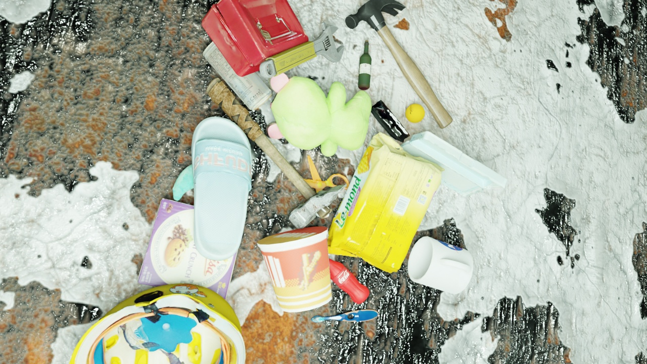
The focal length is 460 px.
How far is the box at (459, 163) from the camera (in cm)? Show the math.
Endpoints: (414, 134), (501, 186)
Actual size ≈ 20.0 cm
Apparent size = √((501 − 414)² + (186 − 134)²) = 101 px
Distance = focal length × actual size / apparent size = 460 × 20.0 / 101 = 91.1 cm
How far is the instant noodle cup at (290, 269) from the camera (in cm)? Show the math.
Endpoints: (294, 229), (294, 312)
Actual size ≈ 14.5 cm
Apparent size = 312 − 229 = 83 px
Distance = focal length × actual size / apparent size = 460 × 14.5 / 83 = 80.4 cm
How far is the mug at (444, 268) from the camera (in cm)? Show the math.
Endpoints: (409, 255), (471, 276)
Actual size ≈ 12.7 cm
Apparent size = √((471 − 409)² + (276 − 255)²) = 65 px
Distance = focal length × actual size / apparent size = 460 × 12.7 / 65 = 89.9 cm
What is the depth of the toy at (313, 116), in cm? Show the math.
Endpoints: (271, 107), (371, 107)
Actual size ≈ 18.5 cm
Apparent size = 371 − 271 = 100 px
Distance = focal length × actual size / apparent size = 460 × 18.5 / 100 = 85.1 cm
